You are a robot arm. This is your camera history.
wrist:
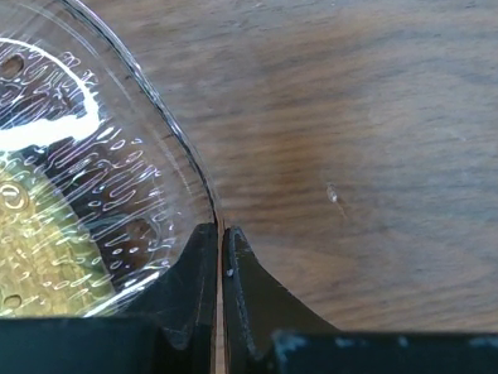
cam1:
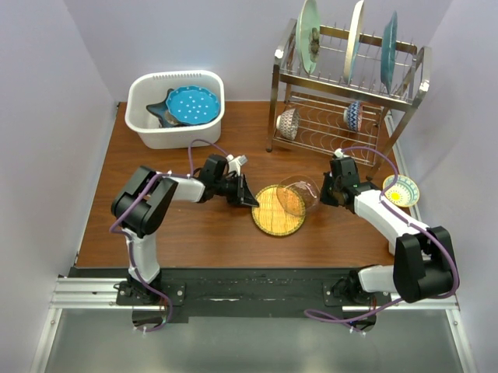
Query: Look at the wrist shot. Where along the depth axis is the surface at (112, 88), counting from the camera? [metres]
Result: 0.183 metres
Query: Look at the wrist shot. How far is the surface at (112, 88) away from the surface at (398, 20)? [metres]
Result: 0.104 metres
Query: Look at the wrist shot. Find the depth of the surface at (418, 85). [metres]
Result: 0.172 metres
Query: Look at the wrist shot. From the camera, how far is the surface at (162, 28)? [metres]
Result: 0.177 metres
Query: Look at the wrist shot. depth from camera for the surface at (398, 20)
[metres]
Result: 0.166 metres
